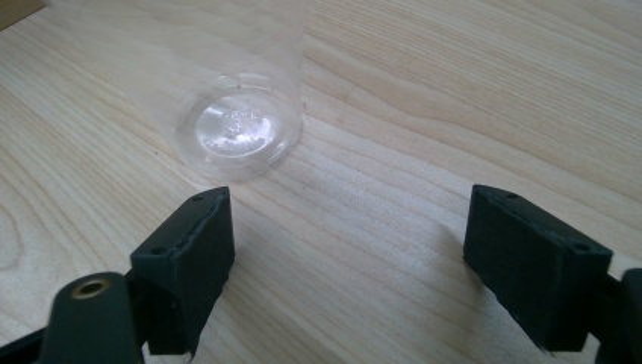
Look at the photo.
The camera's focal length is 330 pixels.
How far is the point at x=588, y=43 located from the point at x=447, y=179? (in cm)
About 10.8 cm.
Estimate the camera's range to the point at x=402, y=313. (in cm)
About 9.5 cm.
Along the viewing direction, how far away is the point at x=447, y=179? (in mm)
About 117 mm.
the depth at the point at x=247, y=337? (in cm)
About 9.1 cm.
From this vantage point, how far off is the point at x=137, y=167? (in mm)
About 119 mm.
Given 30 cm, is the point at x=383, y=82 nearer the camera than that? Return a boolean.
True
